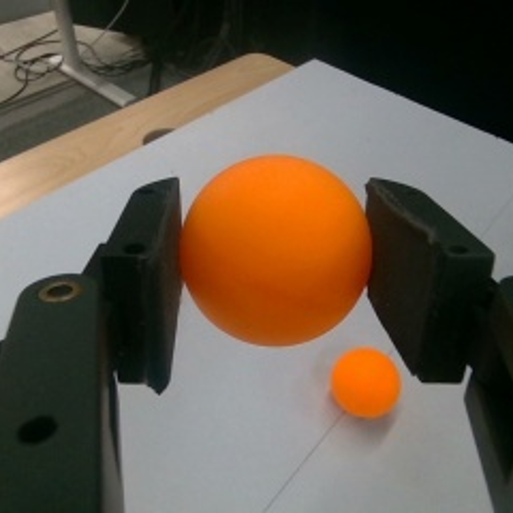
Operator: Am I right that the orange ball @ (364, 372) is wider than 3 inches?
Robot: no
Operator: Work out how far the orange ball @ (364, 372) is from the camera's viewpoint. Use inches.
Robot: Approximately 10 inches.
